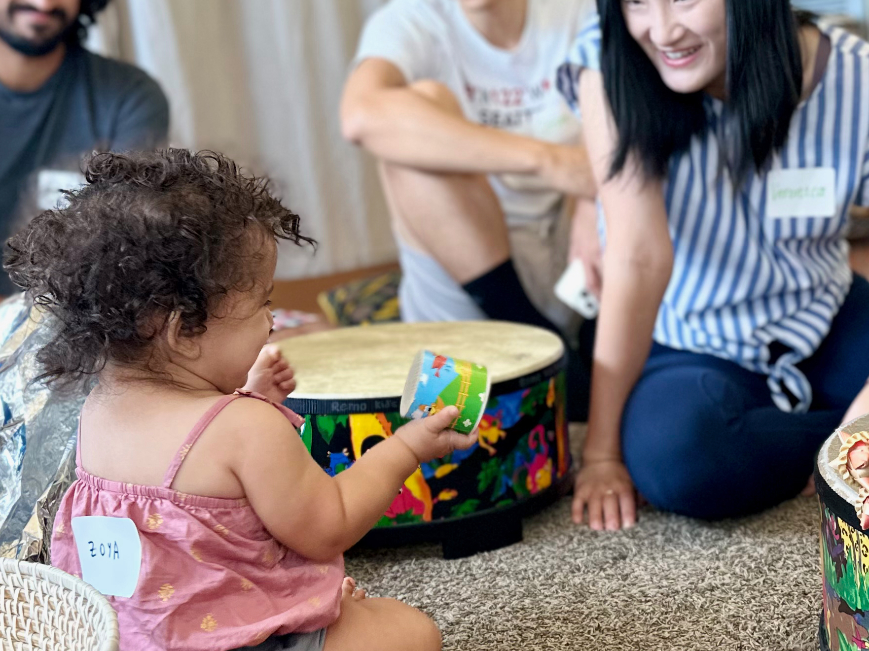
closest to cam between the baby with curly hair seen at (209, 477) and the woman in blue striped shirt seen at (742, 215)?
the baby with curly hair
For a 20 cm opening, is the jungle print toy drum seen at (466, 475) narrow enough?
no
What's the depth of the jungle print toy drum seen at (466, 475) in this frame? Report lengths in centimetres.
228 cm
